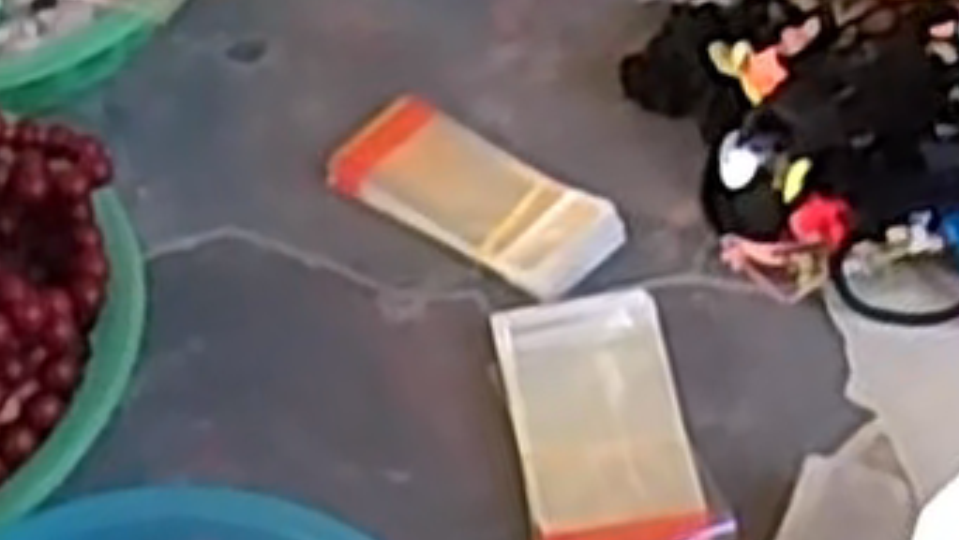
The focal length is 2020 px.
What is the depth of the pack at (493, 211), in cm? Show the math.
Edge pixels: (354, 131), (602, 266)
True size ≈ 12.2 cm
Size in the image = sqrt((602 - 354)^2 + (266 - 131)^2) = 282 px
Depth = focal length * true size / size in the image = 2020 * 12.2 / 282 = 87.4 cm
